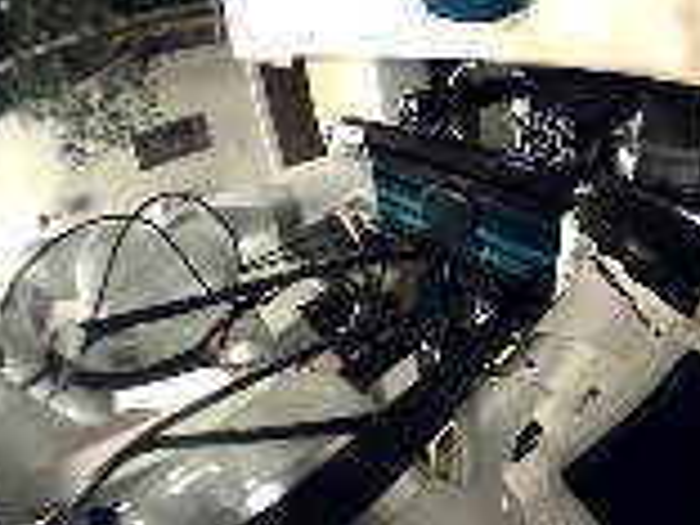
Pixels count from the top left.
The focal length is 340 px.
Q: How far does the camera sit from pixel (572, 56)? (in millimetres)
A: It's 231mm away.
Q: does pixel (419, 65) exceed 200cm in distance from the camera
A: No.
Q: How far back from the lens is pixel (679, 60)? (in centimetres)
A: It's 15.1cm away.
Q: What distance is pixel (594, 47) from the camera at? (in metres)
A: 0.208m, roughly.
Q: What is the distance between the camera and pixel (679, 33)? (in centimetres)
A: It's roughly 13.9cm from the lens.
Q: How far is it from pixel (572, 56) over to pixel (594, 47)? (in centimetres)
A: Just about 2.5cm.
